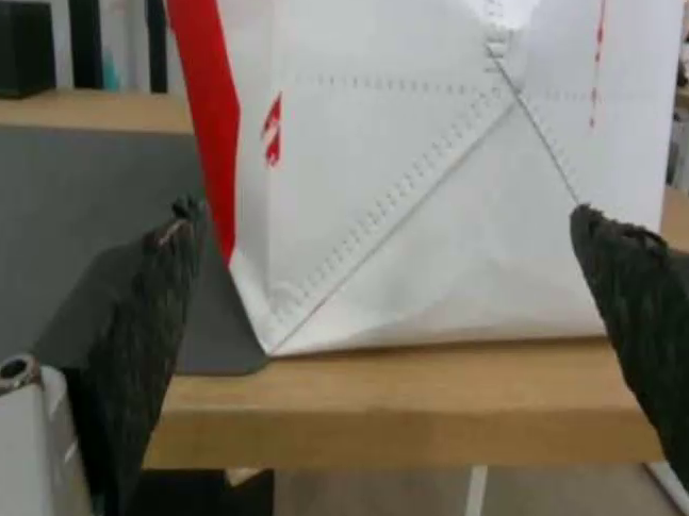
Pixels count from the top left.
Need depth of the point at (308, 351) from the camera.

23 centimeters.

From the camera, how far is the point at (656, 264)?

10 centimeters.

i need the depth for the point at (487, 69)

22 centimeters.

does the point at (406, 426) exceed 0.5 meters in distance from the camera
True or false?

False.

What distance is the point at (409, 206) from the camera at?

22 centimeters.

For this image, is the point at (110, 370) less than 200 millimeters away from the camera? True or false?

True.

